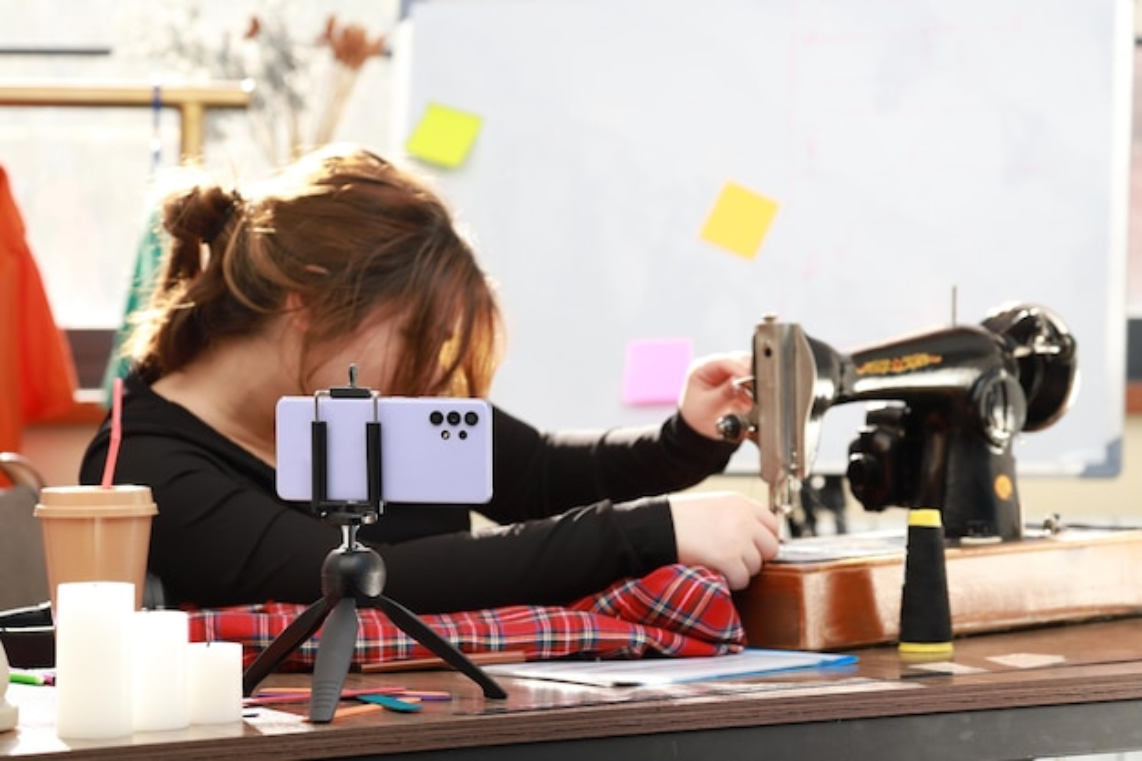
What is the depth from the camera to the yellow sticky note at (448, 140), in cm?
471.1
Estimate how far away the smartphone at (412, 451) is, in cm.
272.1
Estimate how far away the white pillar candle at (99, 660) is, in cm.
253.7
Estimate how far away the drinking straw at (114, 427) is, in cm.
281.6
